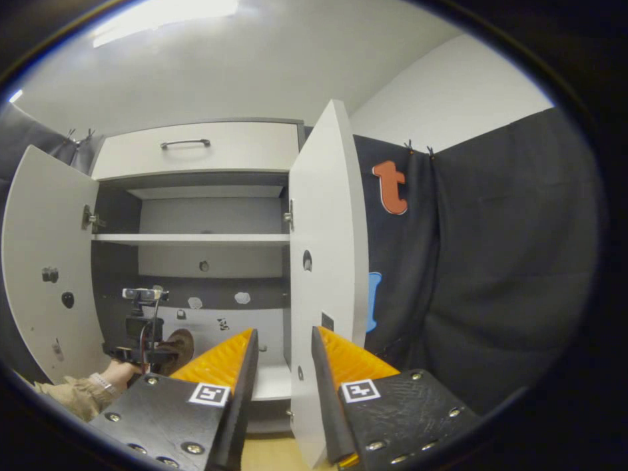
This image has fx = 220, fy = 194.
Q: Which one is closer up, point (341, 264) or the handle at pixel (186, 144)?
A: point (341, 264)
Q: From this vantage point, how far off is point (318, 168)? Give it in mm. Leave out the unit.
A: 258
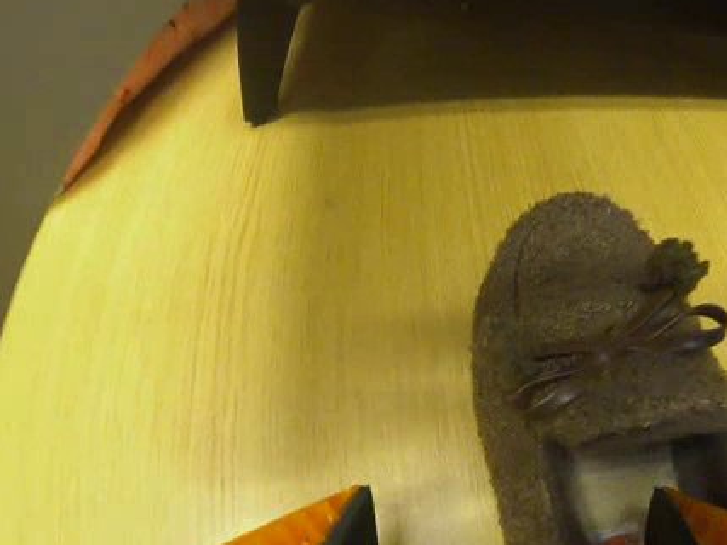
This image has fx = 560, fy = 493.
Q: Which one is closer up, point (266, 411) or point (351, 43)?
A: point (266, 411)
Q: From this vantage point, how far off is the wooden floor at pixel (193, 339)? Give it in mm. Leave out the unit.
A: 266
